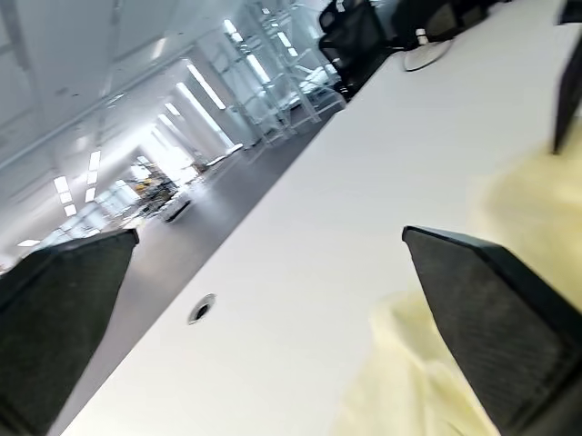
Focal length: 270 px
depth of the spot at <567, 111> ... 16.6 cm
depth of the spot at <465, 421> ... 15.0 cm
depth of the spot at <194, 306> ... 55.4 cm
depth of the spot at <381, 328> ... 23.1 cm
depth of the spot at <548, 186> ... 17.2 cm
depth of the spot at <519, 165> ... 19.7 cm
